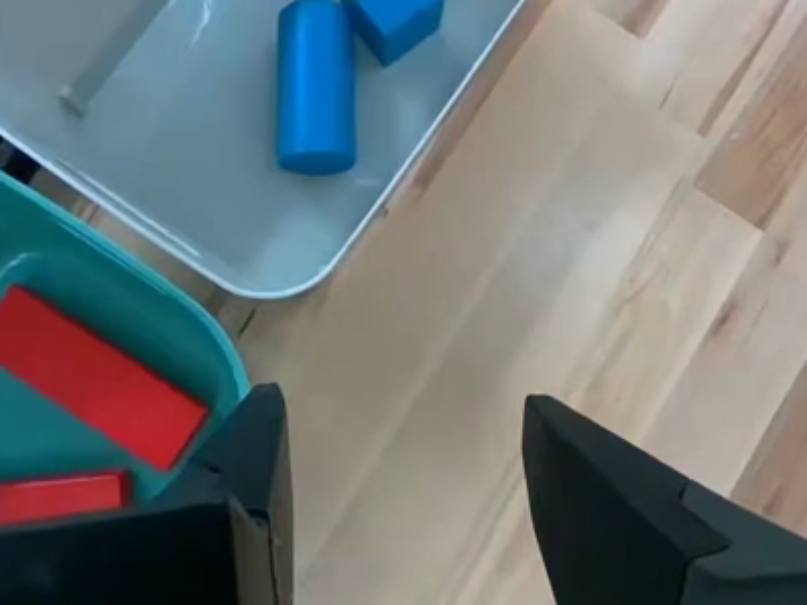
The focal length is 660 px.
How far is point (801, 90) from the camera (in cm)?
29.1
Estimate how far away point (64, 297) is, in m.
0.263
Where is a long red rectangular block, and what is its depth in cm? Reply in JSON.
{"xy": [82, 372], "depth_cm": 25.1}
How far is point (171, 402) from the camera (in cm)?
25.2
